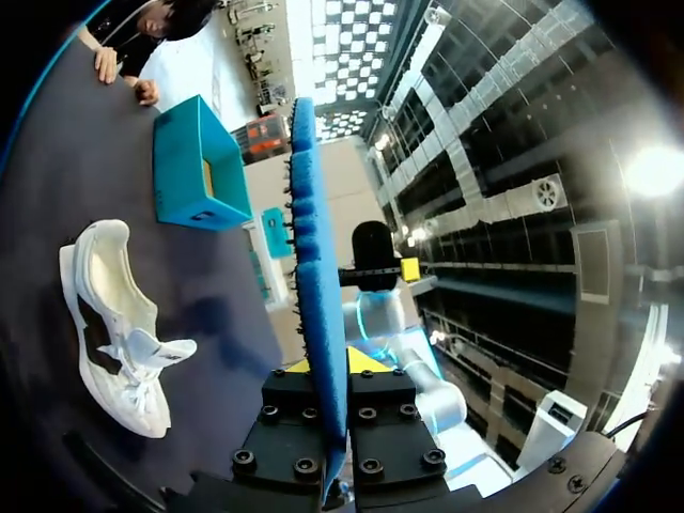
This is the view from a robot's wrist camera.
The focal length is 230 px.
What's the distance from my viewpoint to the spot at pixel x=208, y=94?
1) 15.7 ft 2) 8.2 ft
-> 2
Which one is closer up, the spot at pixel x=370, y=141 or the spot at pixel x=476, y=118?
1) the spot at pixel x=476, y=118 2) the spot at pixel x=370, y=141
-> 1
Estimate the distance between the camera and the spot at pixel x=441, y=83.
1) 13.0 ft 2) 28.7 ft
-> 1
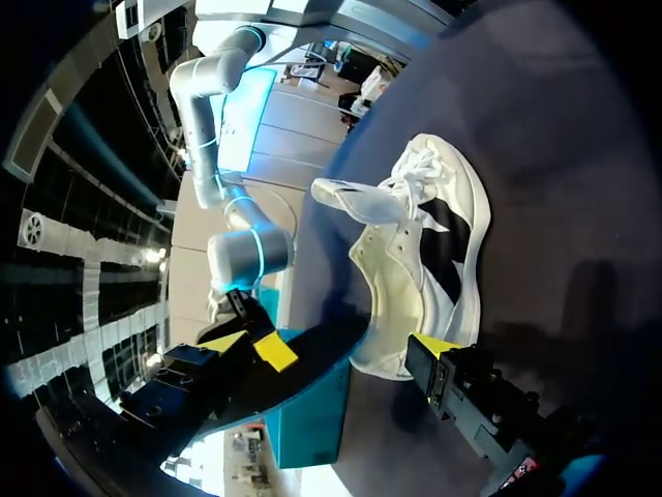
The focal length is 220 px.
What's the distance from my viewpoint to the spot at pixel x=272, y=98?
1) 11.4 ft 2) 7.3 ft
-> 2
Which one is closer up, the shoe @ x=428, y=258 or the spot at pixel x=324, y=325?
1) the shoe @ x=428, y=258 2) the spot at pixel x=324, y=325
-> 1
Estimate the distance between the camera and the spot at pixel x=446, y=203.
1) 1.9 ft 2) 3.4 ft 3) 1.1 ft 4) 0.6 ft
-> 4
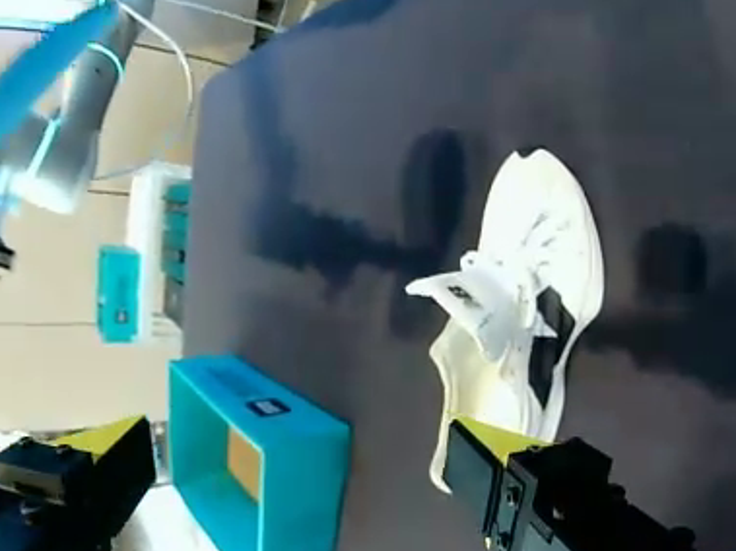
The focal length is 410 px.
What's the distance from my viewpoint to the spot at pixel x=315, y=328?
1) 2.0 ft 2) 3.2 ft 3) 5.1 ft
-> 1
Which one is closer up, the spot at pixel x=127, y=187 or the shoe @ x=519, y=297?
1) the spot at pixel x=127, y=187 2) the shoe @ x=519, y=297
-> 2
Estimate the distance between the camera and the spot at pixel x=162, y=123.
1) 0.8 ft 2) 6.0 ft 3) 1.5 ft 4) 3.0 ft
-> 2
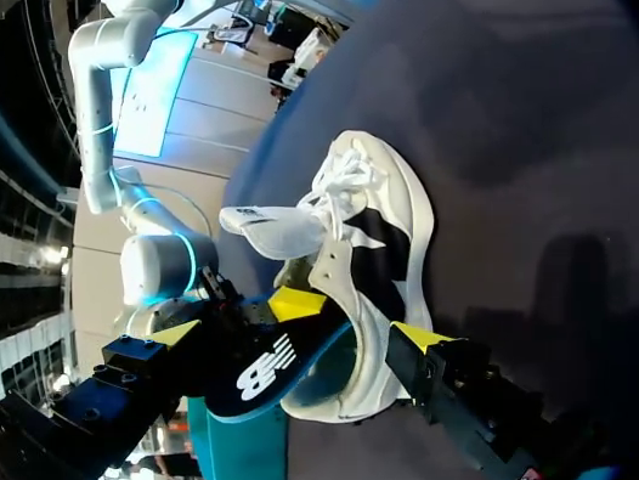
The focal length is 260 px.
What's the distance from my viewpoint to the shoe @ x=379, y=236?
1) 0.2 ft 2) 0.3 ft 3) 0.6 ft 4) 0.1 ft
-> 3
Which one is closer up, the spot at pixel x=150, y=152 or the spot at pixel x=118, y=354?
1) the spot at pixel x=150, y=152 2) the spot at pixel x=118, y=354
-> 2
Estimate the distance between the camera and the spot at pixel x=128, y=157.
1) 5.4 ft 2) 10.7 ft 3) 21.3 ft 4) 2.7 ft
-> 1
